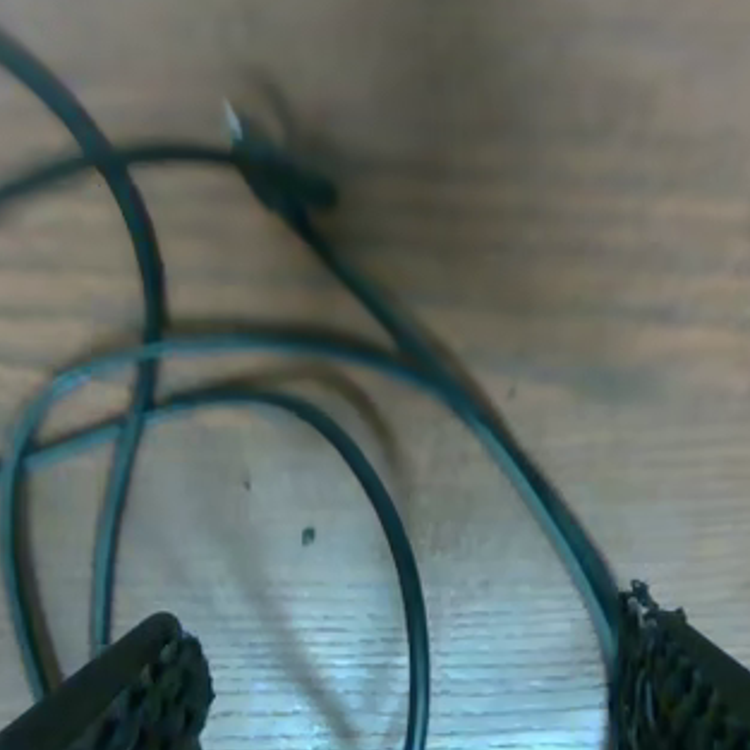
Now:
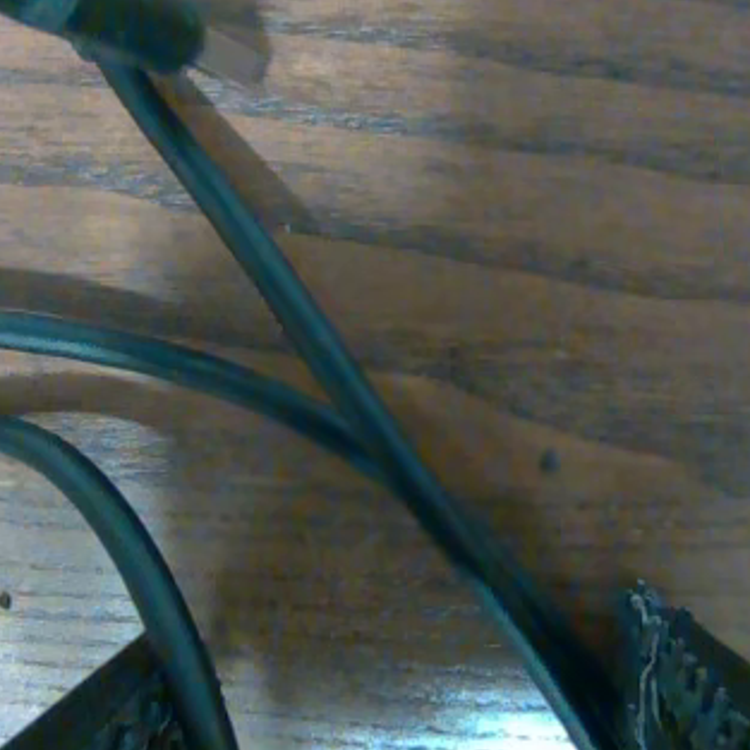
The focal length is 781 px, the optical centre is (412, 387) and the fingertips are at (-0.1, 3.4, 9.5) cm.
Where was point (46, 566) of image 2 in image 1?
[269, 466]
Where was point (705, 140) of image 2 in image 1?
[569, 244]
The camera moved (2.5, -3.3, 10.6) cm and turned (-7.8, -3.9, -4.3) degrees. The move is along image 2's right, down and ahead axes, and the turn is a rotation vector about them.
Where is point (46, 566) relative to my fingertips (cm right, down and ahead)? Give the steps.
In image 1: (269, 466)
Lens distortion: small
With the camera's turn undone = (269, 466) rotated by (7.8, 3.9, 4.3) degrees = (322, 350)
Parallax in x = 322 − 46 = 276 px
Pixels from centre = 322 − 412 = -90 px
Depth = (focal length × move right − pixels from centre × move ahead) / parallax = (781 × 2.5 − (-90) × 10.6) / 276 = (1952.5 − (-954)) / 276 = 2906.5 / 276 = 10.5 cm
Right of the camera = (x − centre x) × depth / focal length = (46 − 412) × 10.5 / 781 = -4.9 cm
Down from the camera = (y − centre y) × depth / focal length = (566 − 387) × 10.5 / 781 = 2.4 cm
From the fingertips = (right, down, depth) − fingertips = (-4.9, 2.4, 10.5) − (-0.1, 3.4, 9.5) = (-4.8, -1.0, 1.0) cm
Would closing now pinch that exact spot? maybe
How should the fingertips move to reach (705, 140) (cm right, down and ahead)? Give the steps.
In image 1: (569, 244)
Lens distortion: small
With the camera's turn undone = (569, 244) rotated by (7.8, 3.9, 4.3) degrees = (647, 142)
Parallax in x = 647 − 705 = -58 px
Pixels from centre = 647 − 412 = 235 px
Depth = (focal length × move right − pixels from centre × move ahead) / parallax = (781 × 2.5 − 235 × 10.6) / (-58) = (1952.5 − 2491) / (-58) = -538.5 / (-58) = 9.3 cm
Right of the camera = (x − centre x) × depth / focal length = (705 − 412) × 9.3 / 781 = 3.5 cm
Down from the camera = (y − centre y) × depth / focal length = (140 − 387) × 9.3 / 781 = -2.9 cm
From the fingertips = (right, down, depth) − fingertips = (3.5, -2.9, 9.3) − (-0.1, 3.4, 9.5) = (3.6, -6.3, -0.2) cm
Would closing now pinch that exact spot? no
